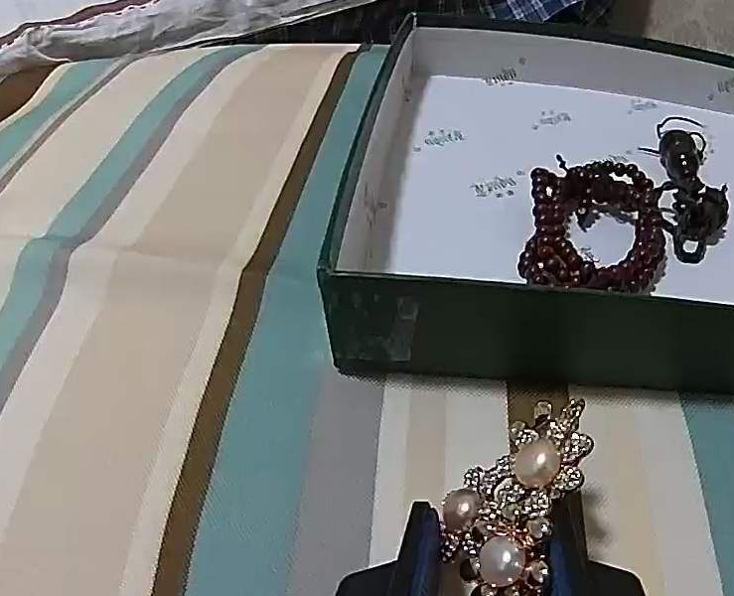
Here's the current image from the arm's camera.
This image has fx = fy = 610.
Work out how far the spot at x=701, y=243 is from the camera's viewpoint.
199 mm
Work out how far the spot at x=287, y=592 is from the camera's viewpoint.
120 mm
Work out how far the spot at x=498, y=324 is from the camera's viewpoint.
144 mm
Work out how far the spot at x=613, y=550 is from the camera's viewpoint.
122 mm
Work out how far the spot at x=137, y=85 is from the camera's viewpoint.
318 mm
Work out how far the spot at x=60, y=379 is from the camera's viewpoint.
166 mm
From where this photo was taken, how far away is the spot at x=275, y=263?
199 mm
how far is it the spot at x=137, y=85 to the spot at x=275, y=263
193 mm
